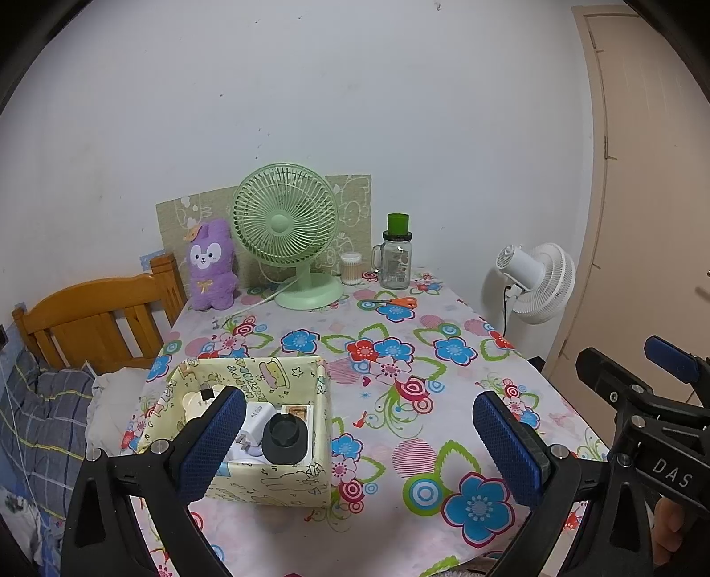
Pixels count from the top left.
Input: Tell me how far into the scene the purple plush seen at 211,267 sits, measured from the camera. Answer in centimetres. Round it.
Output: ~60 cm
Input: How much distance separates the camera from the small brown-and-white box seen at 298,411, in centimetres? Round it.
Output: ~32 cm
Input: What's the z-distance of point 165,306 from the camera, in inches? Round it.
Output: ~25 in
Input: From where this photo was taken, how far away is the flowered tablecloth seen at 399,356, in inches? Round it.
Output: ~18 in
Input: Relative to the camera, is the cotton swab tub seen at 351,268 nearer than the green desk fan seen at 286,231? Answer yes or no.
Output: no
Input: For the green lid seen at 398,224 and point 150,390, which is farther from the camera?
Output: the green lid seen at 398,224
